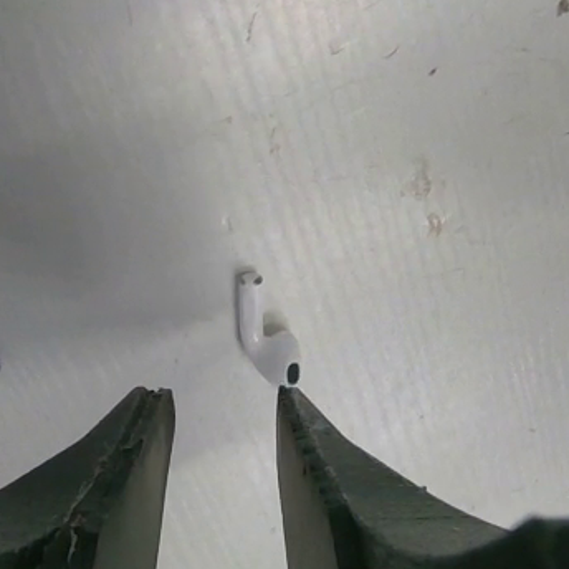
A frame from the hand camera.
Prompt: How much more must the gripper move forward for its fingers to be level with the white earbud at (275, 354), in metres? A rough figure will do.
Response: Around 0.03 metres to go.

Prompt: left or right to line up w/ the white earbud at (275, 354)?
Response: Right.

